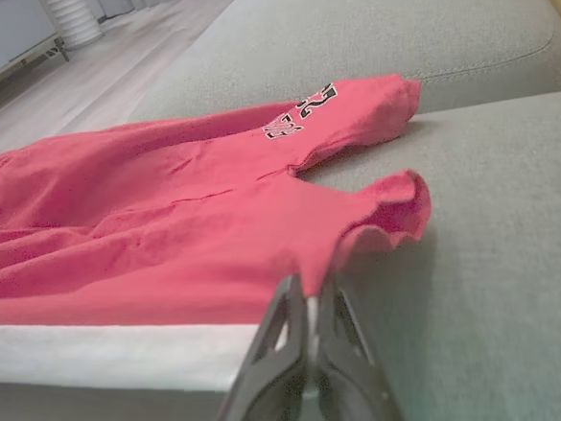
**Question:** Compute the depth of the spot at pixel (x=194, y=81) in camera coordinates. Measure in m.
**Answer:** ~0.617m

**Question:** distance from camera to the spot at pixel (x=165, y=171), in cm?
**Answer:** ~30.1cm

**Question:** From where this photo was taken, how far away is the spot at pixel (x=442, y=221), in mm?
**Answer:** ~212mm

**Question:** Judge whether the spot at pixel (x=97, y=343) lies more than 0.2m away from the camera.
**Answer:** no

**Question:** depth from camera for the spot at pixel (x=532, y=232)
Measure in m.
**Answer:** ~0.189m

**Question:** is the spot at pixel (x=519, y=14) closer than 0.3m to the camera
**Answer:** no

